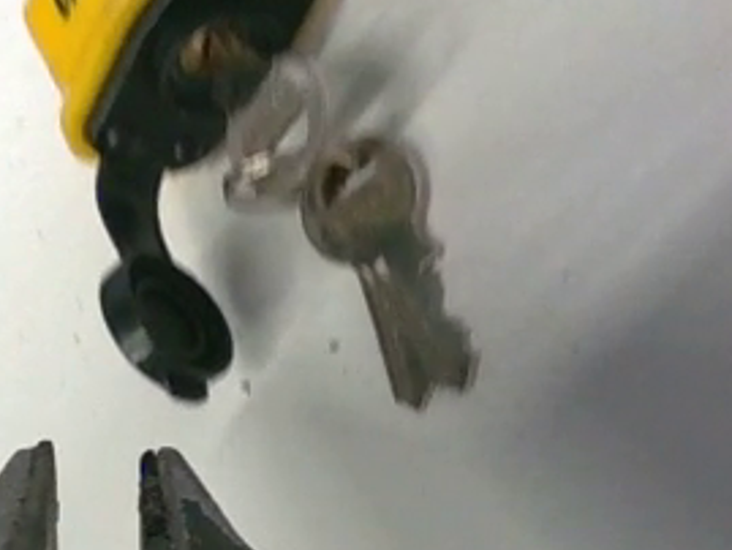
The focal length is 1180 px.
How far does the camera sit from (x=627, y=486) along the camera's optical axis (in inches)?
5.80

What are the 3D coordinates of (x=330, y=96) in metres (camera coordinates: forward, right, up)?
(0.180, -0.006, 0.026)

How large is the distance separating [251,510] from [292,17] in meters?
0.073

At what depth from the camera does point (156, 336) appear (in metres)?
0.165

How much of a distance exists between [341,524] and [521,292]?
41 millimetres

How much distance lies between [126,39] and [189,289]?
38 mm

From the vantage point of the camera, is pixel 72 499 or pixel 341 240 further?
pixel 72 499

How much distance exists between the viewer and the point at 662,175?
15.1cm

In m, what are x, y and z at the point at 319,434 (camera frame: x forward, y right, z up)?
(0.173, -0.007, -0.023)

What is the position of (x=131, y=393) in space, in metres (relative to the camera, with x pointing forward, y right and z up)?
(0.196, -0.040, -0.020)

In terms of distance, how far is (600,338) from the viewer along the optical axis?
15.2 cm

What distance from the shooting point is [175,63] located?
170 millimetres

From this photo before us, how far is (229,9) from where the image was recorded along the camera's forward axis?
16.8 cm

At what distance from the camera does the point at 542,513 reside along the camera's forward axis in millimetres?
153

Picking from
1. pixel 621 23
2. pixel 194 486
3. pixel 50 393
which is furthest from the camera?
pixel 50 393

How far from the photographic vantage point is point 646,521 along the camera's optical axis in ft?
0.478

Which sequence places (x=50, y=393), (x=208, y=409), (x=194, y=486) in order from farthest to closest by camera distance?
1. (x=50, y=393)
2. (x=208, y=409)
3. (x=194, y=486)

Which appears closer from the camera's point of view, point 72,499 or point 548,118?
point 548,118

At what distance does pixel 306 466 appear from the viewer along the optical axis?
173mm

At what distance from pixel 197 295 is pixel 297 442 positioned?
0.088 feet

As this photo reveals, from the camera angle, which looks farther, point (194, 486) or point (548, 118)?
point (548, 118)

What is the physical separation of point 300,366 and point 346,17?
0.172 ft

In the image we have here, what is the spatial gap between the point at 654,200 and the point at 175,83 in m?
0.067
